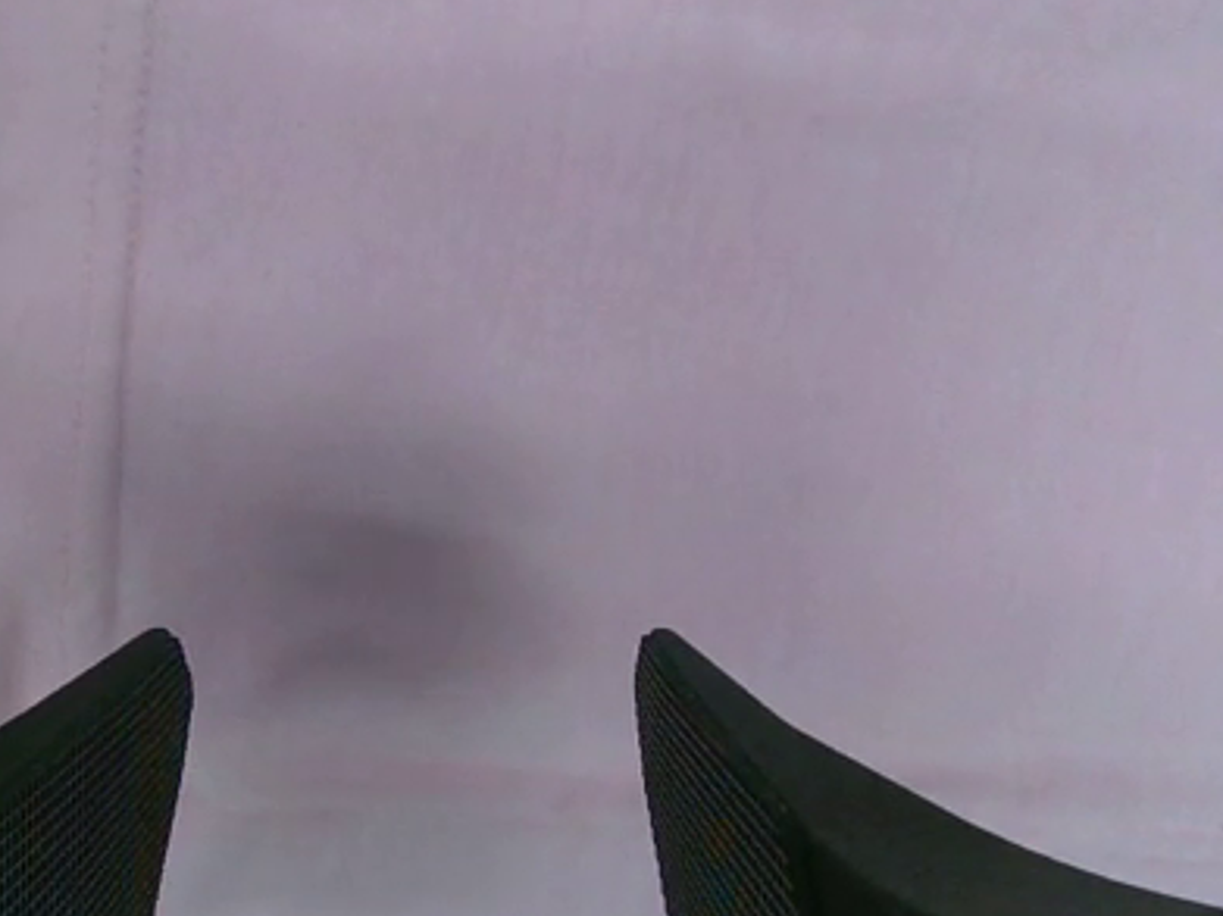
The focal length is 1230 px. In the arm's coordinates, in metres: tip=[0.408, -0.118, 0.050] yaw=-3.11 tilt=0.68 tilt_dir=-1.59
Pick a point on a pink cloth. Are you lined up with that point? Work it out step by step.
Pink cloth: at (520, 257)
Going straight down, the gripper lands at: (406, 568)
Error right in the image ~ 0.016 m
Error up in the image ~ 0.047 m
Image right, in the arm's axes = (cos(yaw), sin(yaw)) = (cos(-3.11), sin(-3.11)) = (-1.000, -0.032)
Image up, in the arm's axes = (-sin(yaw), cos(yaw)) = (0.032, -1.000)
Move = error right * image right + error up * image up = 0.016 * (-1.000, -0.032) + 0.047 * (0.032, -1.000) = (-0.014, -0.048) m
Goal = tip + move = (0.408, -0.118) + (-0.014, -0.048) = (0.394, -0.166) m
Length of the move = sqrt((-0.014)**2 + (-0.048)**2) = 0.050 m
Lined up (within 0.02 m)? 0.050 >= 0.02, so no
